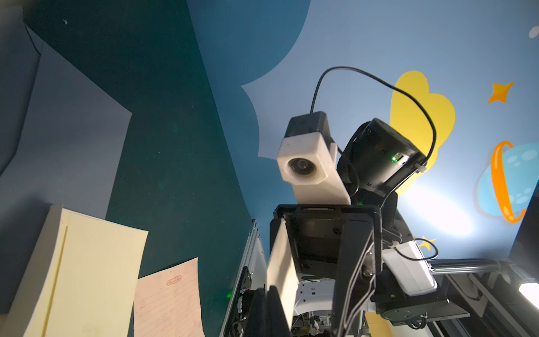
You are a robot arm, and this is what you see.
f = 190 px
the paper located at (75, 293) L/R of the jaws: Left
the grey sheet located at (62, 167) L/R of the jaws: Left
tool tip to the grey sheet located at (62, 167) along axis: 4in
the paper located at (75, 293) forward distance from tips along the gripper's pointing direction: 2in
vertical error from the tool axis to the paper located at (75, 293), wrist view: Down: 3in
